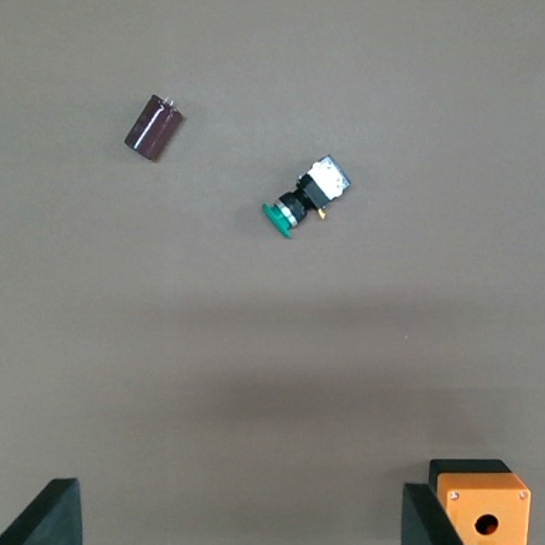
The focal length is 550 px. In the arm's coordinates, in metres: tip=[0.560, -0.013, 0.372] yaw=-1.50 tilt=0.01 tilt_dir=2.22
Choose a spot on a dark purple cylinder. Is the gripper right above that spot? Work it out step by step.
Dark purple cylinder: at (155, 126)
Spot straight below the gripper: (271, 309)
Offset right in the picture ≈ -0.100 m
Offset up in the picture ≈ 0.171 m
Picture right, in the arm's axes = (cos(yaw), sin(yaw)) = (cos(-1.50), sin(-1.50)) = (0.071, -0.997)
Picture up, in the arm's axes = (-sin(yaw), cos(yaw)) = (0.997, 0.071)
Move = offset right × picture right + offset up × picture up = -0.100 × (0.071, -0.997) + 0.171 × (0.997, 0.071) = (0.163, 0.112) m
Target = tip + move = (0.560, -0.013) + (0.163, 0.112) = (0.723, 0.099) m
Distance to move = √(0.163² + 0.112²) = 0.198 m
Lined up (within 0.02 m)? 0.198 ≥ 0.02, so no
